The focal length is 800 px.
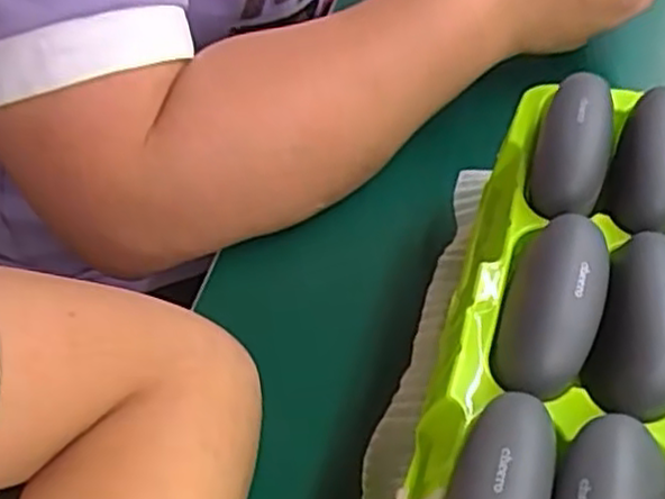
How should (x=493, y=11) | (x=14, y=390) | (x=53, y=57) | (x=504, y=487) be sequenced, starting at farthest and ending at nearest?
(x=493, y=11)
(x=53, y=57)
(x=14, y=390)
(x=504, y=487)

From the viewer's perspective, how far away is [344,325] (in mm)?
436

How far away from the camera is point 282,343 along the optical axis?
433 millimetres

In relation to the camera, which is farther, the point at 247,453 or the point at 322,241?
the point at 322,241

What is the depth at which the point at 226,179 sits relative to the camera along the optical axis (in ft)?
1.19

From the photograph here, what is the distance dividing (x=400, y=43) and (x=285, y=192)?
0.311 feet

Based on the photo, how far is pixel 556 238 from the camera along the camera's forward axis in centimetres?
26.6

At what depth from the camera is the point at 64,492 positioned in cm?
26.6

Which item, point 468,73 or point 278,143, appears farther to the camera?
point 468,73

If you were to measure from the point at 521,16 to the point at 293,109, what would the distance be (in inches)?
5.30

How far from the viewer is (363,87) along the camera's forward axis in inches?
15.56

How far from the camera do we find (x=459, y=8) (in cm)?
40.6

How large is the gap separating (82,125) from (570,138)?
7.75 inches

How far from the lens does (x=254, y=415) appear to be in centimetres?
30.2

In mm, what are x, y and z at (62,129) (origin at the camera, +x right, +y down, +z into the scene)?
(-113, -50, 344)

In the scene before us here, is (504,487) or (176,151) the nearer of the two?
(504,487)

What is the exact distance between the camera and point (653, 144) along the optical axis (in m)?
0.29

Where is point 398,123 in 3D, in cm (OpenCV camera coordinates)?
(3.4, -6.4, 41.4)

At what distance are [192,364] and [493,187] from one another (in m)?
0.14

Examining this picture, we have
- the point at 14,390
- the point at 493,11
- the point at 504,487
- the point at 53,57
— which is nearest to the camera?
the point at 504,487

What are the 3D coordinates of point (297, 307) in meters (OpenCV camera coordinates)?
(-0.019, 0.031, 0.426)

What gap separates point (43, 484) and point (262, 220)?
6.44 inches

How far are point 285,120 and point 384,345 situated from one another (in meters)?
0.15
